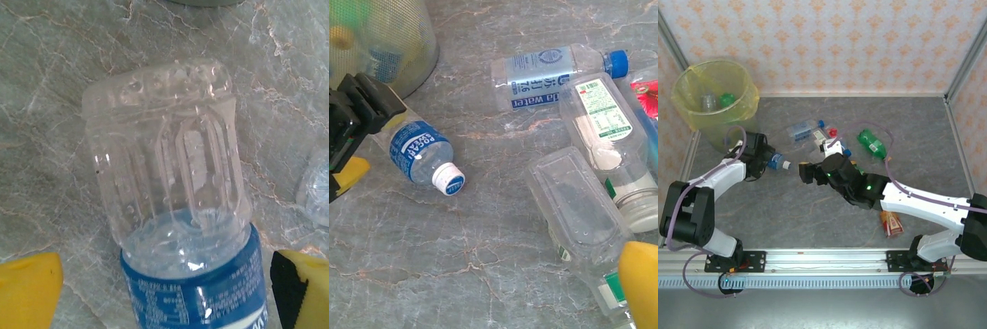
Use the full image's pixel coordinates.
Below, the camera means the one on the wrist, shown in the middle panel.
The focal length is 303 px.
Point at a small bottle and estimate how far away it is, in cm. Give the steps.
Position in the image: (419, 152)
Opposite edges: (404, 173), (442, 135)
Apparent size = sqrt((442 - 404)^2 + (173 - 135)^2) = 54 px
True size ≈ 5.9 cm
Distance = focal length * true size / apparent size = 303 * 5.9 / 54 = 33.1 cm
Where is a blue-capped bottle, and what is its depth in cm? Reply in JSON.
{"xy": [549, 76], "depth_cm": 34.8}
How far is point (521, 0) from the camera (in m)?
0.54
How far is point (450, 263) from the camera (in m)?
0.31
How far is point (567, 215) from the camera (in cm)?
25.0
